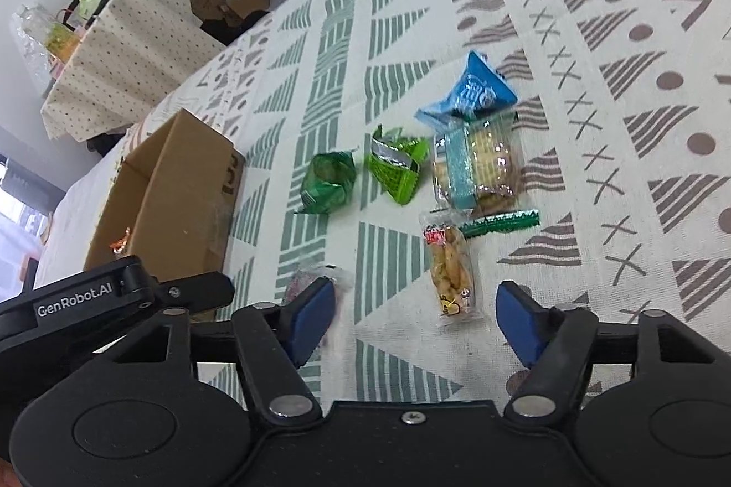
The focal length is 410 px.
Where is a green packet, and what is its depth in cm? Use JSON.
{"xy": [394, 159], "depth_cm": 26.9}
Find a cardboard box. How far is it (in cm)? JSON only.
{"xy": [175, 188], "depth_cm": 32.9}
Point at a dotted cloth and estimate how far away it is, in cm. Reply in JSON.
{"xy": [145, 43], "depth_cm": 80.9}
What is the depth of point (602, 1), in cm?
26.0
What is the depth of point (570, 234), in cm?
20.4
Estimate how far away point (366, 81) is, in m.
0.366
